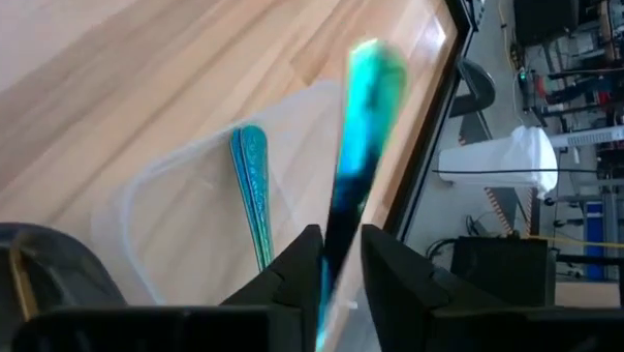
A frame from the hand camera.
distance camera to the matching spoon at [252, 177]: 21 cm.
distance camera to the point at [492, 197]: 287 cm.
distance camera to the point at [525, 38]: 369 cm.
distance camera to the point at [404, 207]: 35 cm.
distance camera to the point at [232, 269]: 22 cm.
